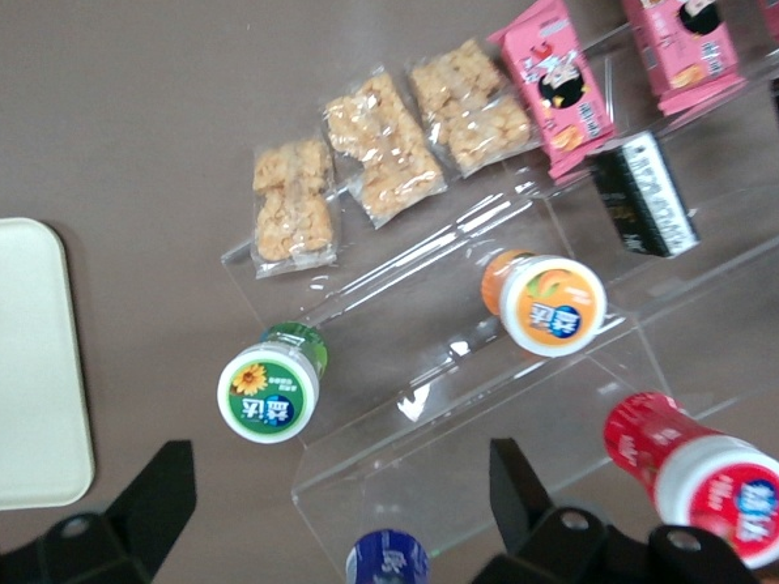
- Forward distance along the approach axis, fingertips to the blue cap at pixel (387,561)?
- 11.5 centimetres
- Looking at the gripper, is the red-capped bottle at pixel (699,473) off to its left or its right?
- right
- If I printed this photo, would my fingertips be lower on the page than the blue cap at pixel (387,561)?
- no
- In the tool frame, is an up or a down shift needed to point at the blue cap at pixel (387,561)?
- down
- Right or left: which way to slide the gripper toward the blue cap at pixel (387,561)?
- right
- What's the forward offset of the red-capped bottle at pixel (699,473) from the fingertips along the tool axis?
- 6.1 centimetres
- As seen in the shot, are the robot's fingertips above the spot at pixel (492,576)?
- yes
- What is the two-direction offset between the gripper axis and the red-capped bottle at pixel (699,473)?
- right: 15.1 centimetres, down: 4.4 centimetres
